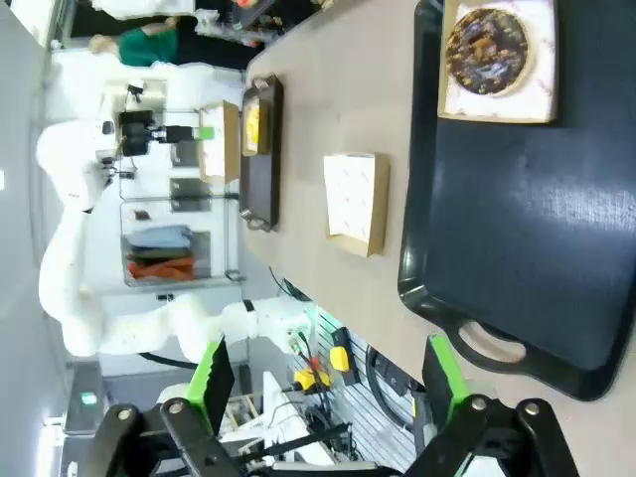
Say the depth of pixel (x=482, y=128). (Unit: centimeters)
approx. 33.2cm
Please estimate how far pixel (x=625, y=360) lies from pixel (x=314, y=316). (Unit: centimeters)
approx. 86.6cm
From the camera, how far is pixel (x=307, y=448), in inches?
approx. 40.3in
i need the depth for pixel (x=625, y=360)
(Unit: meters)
approx. 0.211m
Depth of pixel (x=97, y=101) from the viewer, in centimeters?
approx. 324.2cm
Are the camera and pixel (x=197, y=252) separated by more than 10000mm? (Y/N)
N
